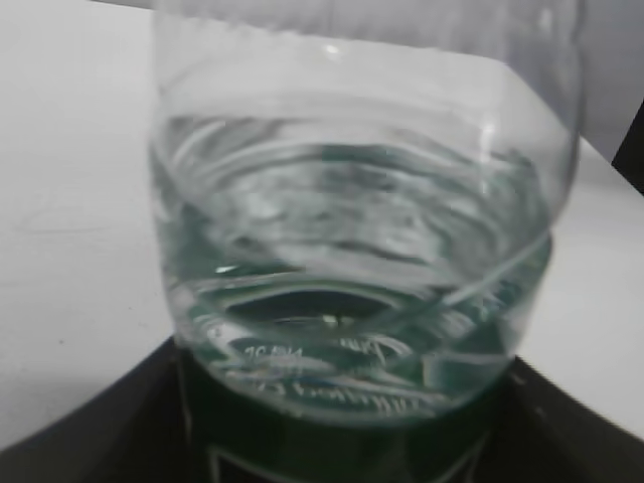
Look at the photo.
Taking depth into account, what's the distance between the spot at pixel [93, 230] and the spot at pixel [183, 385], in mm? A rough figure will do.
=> 117 mm
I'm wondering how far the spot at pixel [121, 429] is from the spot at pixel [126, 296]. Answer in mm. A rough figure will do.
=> 98 mm
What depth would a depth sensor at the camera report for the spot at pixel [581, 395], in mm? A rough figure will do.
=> 157 mm
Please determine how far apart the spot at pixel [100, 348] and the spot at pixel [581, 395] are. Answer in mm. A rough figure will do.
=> 148 mm
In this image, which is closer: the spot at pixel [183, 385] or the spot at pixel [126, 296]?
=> the spot at pixel [183, 385]
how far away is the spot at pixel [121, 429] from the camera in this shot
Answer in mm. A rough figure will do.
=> 74 mm
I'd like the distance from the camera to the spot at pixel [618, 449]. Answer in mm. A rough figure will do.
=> 70 mm
